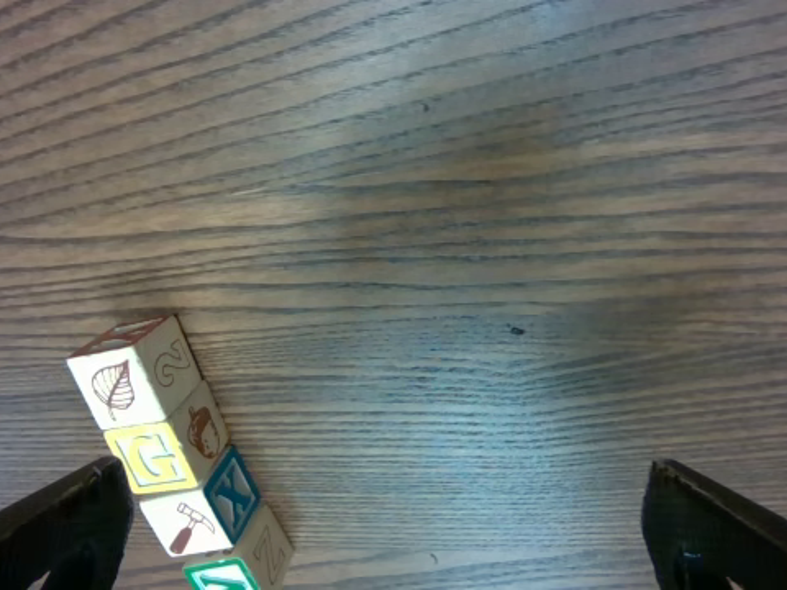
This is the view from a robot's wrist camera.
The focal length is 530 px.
[INFO] the block at <135, 371> lateral displacement: left 8.6 centimeters
[INFO] fingertip plane to the block at <135, 371>: 8.3 centimeters
